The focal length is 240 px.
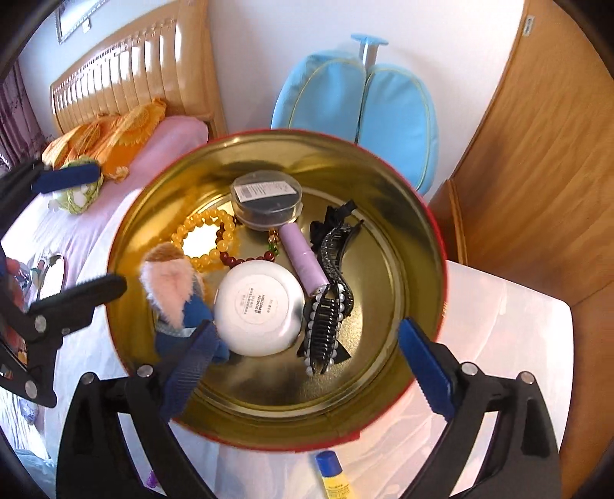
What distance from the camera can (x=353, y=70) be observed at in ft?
1.306

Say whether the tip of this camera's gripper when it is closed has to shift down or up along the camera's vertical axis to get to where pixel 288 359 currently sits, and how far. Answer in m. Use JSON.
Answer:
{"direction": "down", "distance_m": 0.054}

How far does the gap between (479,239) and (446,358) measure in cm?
74.4

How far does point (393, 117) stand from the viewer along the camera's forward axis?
463 millimetres

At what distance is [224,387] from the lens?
0.173 metres

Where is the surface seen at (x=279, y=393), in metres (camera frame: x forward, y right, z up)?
(0.175, -0.025, -0.118)

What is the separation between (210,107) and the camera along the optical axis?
2.508ft

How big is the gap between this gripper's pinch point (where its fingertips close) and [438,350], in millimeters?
71

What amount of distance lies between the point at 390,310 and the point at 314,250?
0.311ft

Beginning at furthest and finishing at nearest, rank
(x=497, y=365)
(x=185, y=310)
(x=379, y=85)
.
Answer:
(x=379, y=85) → (x=497, y=365) → (x=185, y=310)

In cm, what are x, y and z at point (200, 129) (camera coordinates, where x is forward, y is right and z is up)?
(76.6, -43.7, 50.2)

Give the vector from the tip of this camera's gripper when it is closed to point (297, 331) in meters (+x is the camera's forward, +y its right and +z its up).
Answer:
(0.054, -0.011, -0.025)

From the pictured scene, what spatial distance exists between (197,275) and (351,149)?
18.5 cm

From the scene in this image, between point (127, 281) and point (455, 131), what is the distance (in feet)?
3.455

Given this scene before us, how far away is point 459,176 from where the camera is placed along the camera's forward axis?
82.0cm

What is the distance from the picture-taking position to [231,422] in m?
0.139

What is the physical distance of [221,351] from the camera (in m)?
0.155

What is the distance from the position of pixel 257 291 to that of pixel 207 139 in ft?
2.951

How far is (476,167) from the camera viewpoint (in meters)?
0.675

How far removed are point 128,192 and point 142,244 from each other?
0.597 m

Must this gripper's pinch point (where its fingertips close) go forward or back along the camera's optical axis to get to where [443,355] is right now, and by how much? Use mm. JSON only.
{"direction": "back", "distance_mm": 53}

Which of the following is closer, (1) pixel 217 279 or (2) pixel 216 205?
(1) pixel 217 279

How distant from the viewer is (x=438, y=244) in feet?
0.520

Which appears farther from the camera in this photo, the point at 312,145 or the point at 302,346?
the point at 312,145

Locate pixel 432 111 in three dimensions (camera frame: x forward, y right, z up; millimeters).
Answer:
(420, 288, 337)

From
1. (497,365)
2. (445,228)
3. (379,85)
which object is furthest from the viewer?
(445,228)

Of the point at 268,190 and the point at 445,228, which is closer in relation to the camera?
the point at 268,190
